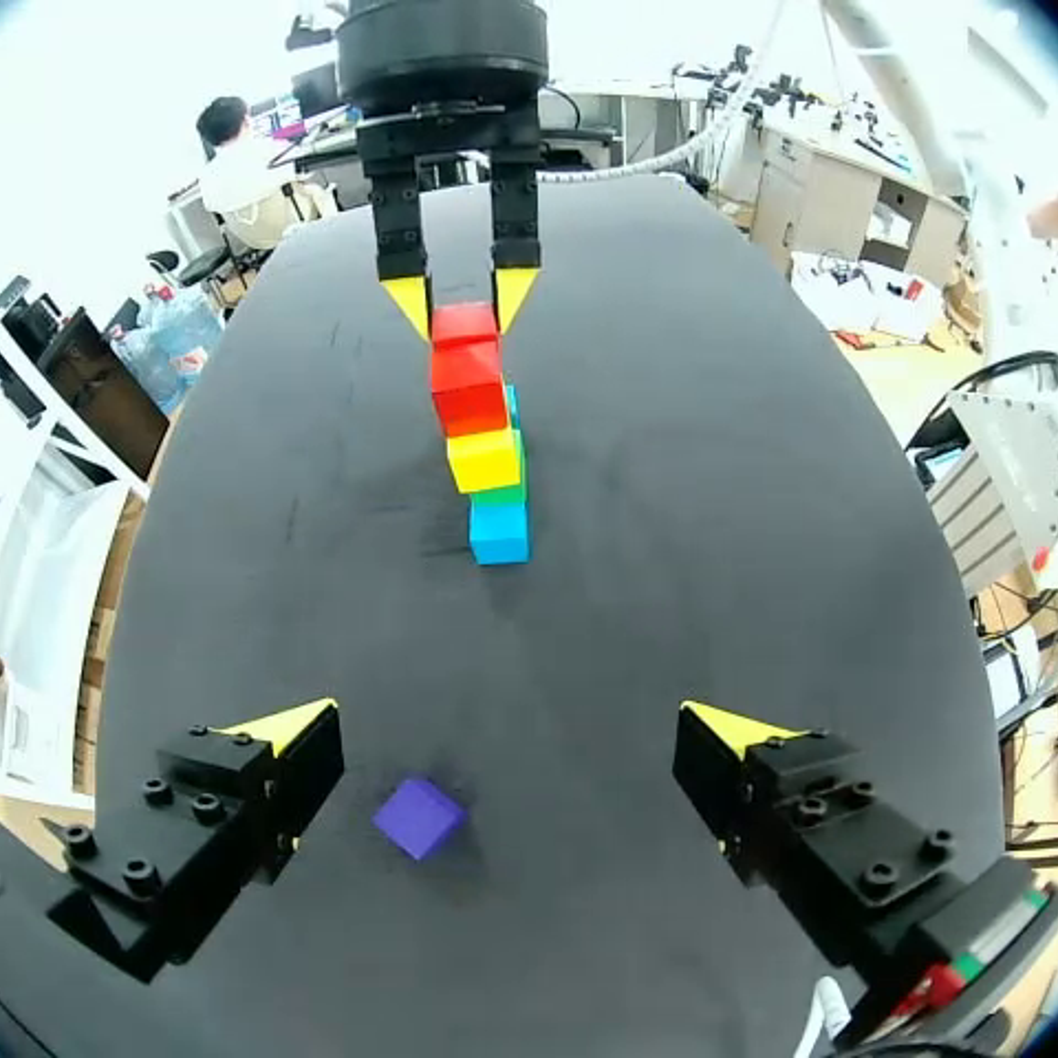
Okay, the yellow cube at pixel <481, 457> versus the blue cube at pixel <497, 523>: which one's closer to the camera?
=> The yellow cube, it seems.
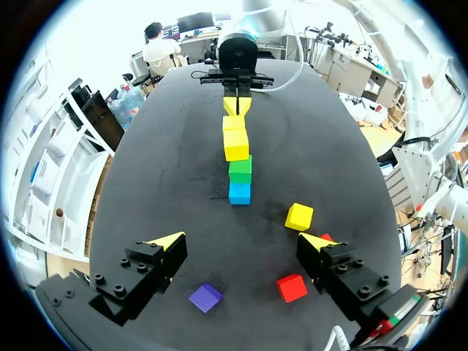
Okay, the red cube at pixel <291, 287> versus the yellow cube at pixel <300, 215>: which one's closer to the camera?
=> The red cube, it seems.
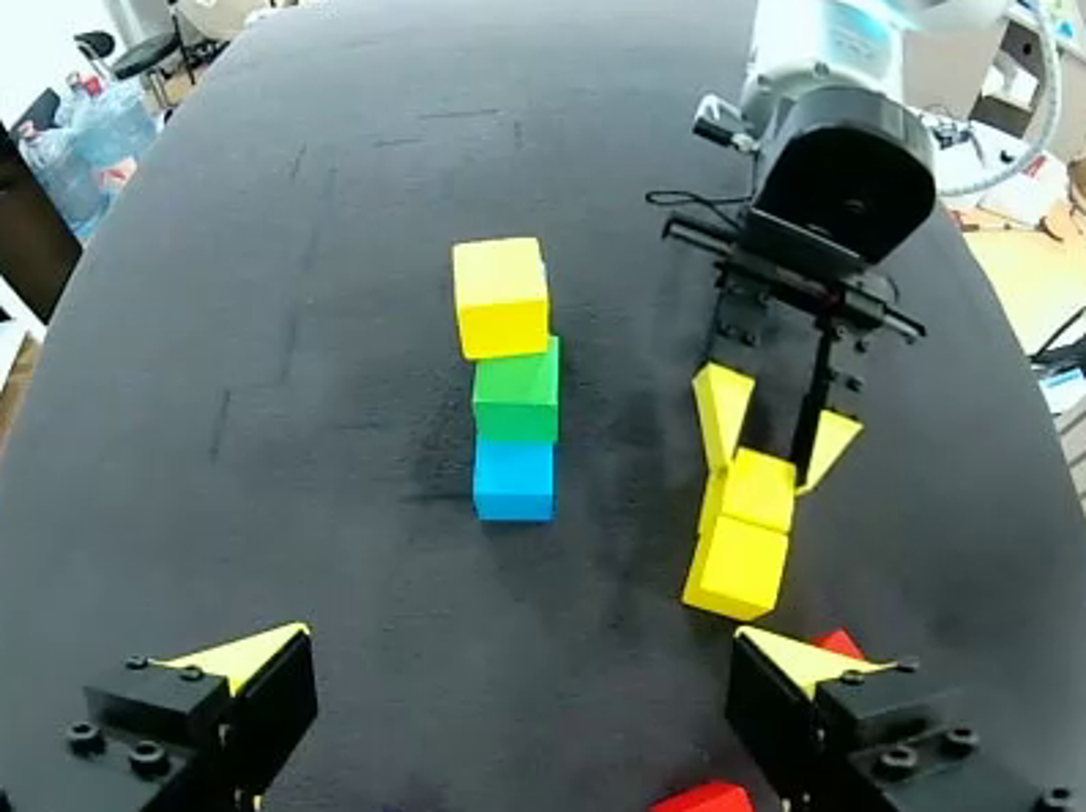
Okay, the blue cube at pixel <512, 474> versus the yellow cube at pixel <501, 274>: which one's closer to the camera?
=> The yellow cube, it seems.
